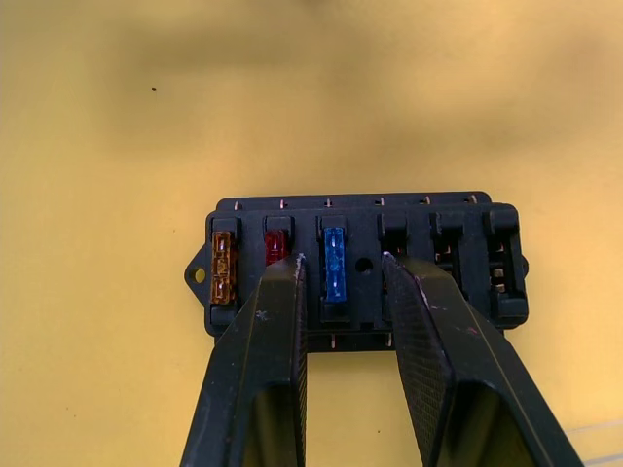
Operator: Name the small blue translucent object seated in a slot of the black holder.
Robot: A blue fuse
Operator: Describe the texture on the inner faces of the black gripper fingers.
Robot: Fine ridges
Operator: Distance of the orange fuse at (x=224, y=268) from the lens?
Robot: 10.4 centimeters
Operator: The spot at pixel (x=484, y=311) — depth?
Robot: 10.4 centimeters
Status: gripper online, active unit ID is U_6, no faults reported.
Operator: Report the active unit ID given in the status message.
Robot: The active unit ID is U_6.
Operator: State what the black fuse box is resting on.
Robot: The black fuse box is resting on a yellow surface.
